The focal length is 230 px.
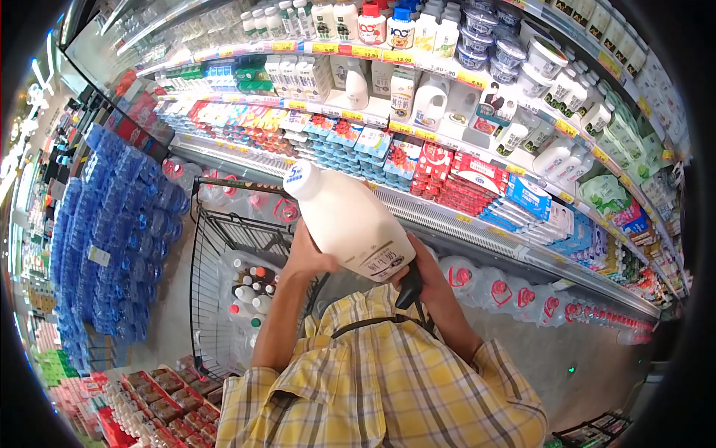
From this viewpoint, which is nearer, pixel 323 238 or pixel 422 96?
pixel 323 238

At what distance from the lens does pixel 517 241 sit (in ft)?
3.353

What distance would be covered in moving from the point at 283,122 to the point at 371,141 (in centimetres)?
41.6

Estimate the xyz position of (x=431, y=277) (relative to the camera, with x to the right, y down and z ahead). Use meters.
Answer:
(0.137, 0.101, 0.362)

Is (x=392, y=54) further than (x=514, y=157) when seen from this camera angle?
No

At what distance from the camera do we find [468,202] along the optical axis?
951 millimetres

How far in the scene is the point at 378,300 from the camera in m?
0.528

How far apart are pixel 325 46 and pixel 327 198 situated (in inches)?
22.84

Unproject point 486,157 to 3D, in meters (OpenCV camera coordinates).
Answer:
(0.532, -0.234, 0.759)

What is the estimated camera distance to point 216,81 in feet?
2.855

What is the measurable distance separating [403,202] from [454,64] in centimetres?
77.3

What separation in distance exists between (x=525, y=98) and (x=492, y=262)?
0.966 meters

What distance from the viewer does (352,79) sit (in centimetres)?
70.0

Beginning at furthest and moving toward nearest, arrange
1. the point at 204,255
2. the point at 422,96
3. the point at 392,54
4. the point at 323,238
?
1. the point at 204,255
2. the point at 422,96
3. the point at 392,54
4. the point at 323,238

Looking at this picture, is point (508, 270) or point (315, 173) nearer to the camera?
point (315, 173)

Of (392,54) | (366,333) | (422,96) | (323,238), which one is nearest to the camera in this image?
(323,238)

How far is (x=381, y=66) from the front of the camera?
0.697m

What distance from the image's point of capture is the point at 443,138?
2.594ft

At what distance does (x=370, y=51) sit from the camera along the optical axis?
0.531 metres

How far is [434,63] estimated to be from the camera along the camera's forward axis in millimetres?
499

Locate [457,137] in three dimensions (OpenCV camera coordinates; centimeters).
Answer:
(41.1, -30.9, 77.6)

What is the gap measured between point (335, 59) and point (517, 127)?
706mm

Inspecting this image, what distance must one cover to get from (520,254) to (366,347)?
1207 millimetres
